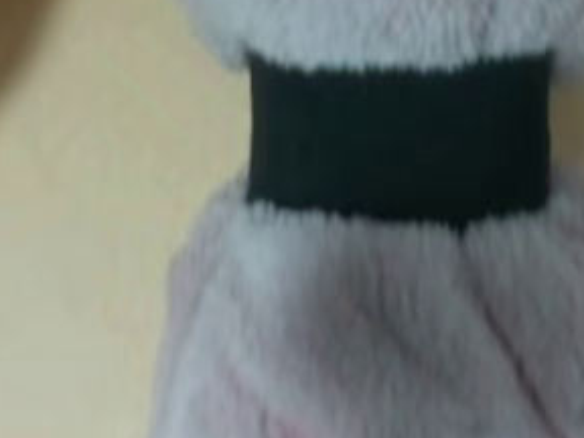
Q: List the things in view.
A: A fuzzy pale item, a black band and a beige surface are in view.
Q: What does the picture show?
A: A blurry close-up shows a fuzzy, pale greyish-pink item with a wide black band around it, against a plain beige surface.
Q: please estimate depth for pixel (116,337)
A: 255 mm
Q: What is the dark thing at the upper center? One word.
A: Band
